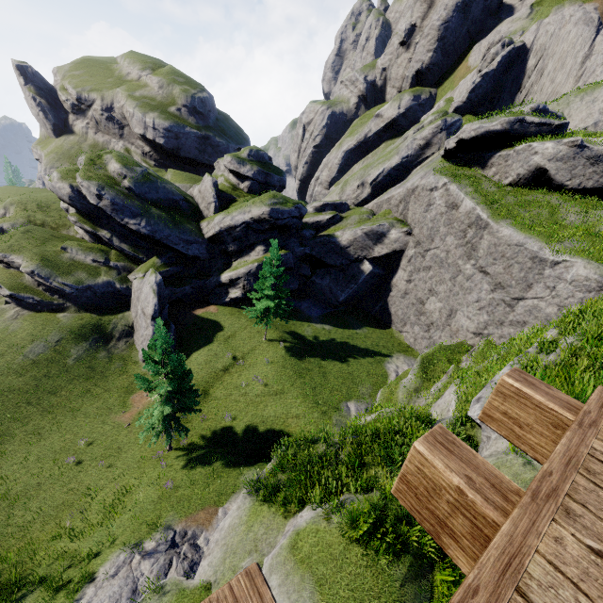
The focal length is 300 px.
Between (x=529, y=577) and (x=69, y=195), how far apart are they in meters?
43.3

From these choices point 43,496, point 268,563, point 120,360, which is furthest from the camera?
point 120,360

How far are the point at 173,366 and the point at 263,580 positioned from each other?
18836 millimetres

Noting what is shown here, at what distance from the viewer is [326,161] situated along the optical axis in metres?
62.8

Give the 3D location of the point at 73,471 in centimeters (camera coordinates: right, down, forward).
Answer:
(-1607, 1196, 2120)

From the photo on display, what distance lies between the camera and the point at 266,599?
1078mm

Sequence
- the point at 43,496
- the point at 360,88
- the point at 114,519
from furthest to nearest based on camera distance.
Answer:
the point at 360,88 → the point at 43,496 → the point at 114,519

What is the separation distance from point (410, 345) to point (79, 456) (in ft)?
105

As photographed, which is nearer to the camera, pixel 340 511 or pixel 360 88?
pixel 340 511

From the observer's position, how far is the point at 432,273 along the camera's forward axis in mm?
30953

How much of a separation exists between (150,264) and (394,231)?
92.9 ft

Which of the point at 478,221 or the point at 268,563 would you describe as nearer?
the point at 268,563

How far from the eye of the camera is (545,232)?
75.3 feet

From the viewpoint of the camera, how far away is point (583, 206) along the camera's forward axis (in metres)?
24.4

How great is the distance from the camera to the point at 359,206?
44.8 metres

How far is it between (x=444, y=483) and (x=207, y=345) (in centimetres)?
3211

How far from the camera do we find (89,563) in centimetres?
1437

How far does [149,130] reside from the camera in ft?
163

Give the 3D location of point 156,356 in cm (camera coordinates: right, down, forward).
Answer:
(-834, 318, 1739)

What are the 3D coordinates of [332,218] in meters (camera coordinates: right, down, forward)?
(3.96, -10.79, 39.00)

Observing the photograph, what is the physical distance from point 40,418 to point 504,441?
32091 millimetres

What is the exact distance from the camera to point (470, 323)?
2652 centimetres

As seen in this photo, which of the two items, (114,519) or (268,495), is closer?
(268,495)
